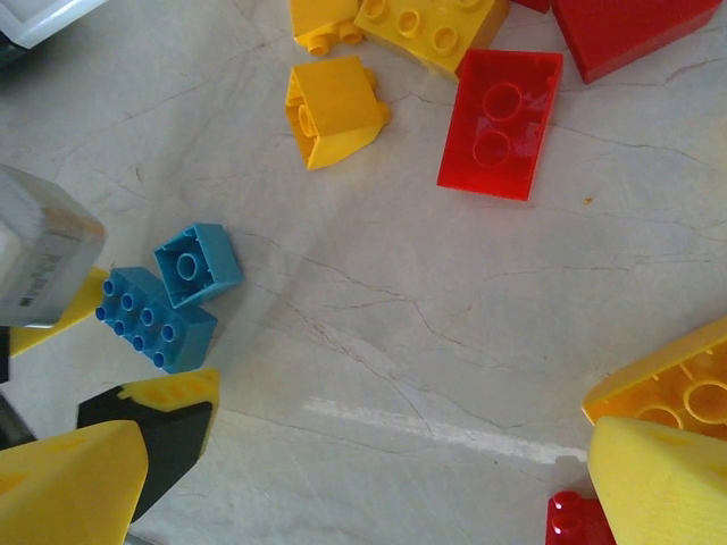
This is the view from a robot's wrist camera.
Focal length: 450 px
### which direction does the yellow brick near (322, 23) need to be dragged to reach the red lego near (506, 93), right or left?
right

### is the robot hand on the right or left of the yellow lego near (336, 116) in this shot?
right

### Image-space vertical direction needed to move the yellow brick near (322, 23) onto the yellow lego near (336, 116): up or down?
down

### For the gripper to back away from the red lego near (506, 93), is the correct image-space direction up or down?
down

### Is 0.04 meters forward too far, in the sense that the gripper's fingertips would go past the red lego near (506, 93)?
nope

